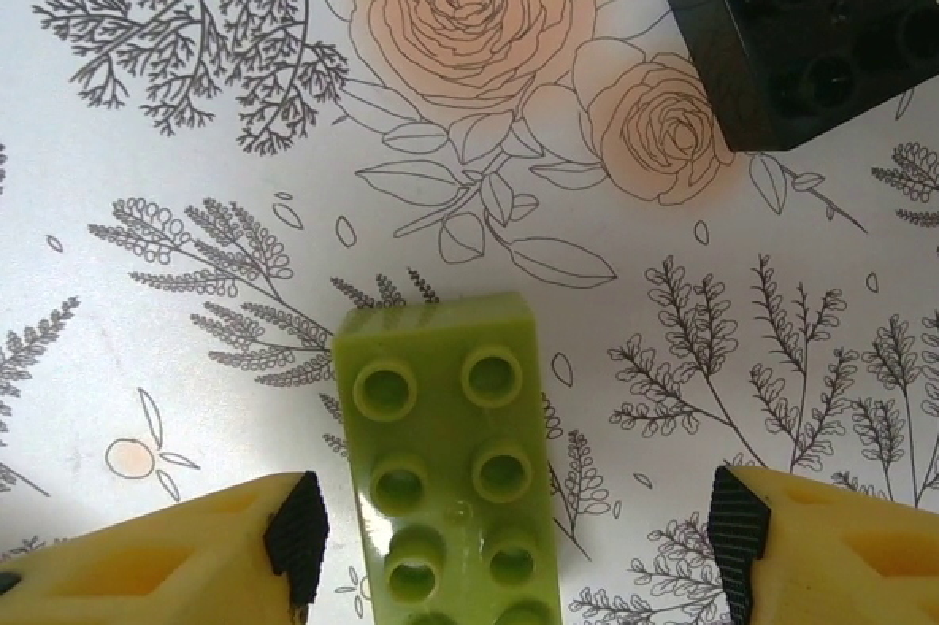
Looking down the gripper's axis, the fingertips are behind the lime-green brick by 8 mm.
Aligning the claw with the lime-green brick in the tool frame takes 12 mm left and 5 mm up.
